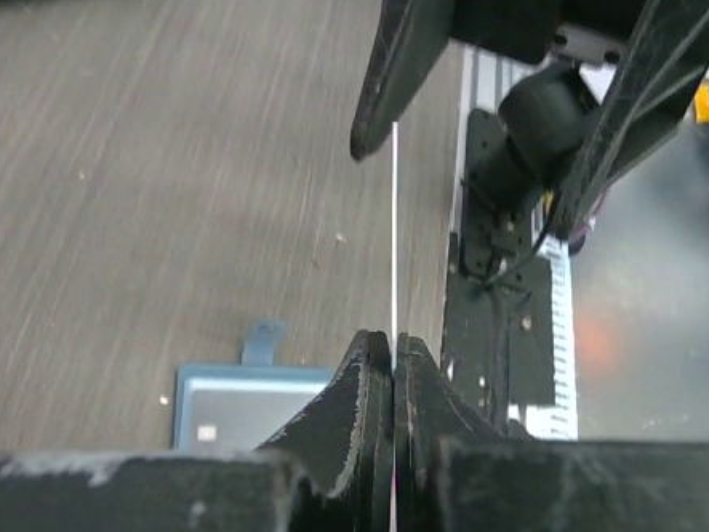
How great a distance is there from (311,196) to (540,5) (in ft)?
1.076

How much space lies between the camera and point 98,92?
495mm

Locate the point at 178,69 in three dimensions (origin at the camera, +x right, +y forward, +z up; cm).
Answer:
(-14.5, 53.3, 16.3)

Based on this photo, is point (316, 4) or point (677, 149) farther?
point (677, 149)

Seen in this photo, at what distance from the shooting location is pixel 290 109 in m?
0.556

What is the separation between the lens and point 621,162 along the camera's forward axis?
199 millimetres

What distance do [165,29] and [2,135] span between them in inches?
6.61

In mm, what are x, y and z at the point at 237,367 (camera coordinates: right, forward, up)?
(-77, 427, -68)

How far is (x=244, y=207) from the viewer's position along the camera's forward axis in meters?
0.494

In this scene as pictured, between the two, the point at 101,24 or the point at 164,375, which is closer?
the point at 164,375

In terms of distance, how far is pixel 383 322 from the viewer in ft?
1.609

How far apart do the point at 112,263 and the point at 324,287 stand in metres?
0.149

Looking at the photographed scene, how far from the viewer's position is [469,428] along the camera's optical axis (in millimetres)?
86

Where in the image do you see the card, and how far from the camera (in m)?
(396, 223), 0.535 m

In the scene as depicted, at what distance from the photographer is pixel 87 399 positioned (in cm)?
39.3

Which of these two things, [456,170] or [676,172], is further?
[676,172]

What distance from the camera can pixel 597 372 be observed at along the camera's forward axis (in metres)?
0.542

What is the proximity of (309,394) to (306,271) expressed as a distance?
0.327ft
